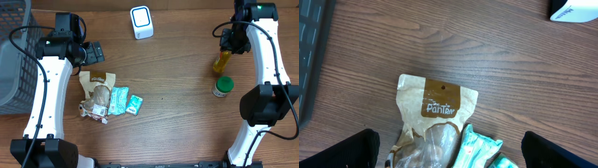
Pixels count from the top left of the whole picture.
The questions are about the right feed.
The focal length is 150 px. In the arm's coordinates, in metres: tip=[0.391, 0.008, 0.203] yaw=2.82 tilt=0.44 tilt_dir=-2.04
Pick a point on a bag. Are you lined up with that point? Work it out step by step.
Bag: at (435, 105)
Where the gripper would land: (441, 102)
Gap right in the picture ≈ -0.010 m
Gap up in the picture ≈ -0.003 m
Picture right, in the arm's axes = (cos(yaw), sin(yaw)) = (cos(2.82), sin(2.82)) = (-0.949, 0.316)
Picture up, in the arm's axes = (-sin(yaw), cos(yaw)) = (-0.316, -0.949)
Move = gap right × picture right + gap up × picture up = -0.010 × (-0.949, 0.316) + (-0.003) × (-0.316, -0.949) = (0.010, 0.000) m
New position = tip + move = (0.391, 0.008) + (0.010, 0.000) = (0.401, 0.008) m
Distance to move = √(0.010² + 0.000²) = 0.010 m
Lined up (within 0.02 m)? 0.010 < 0.02, so yes
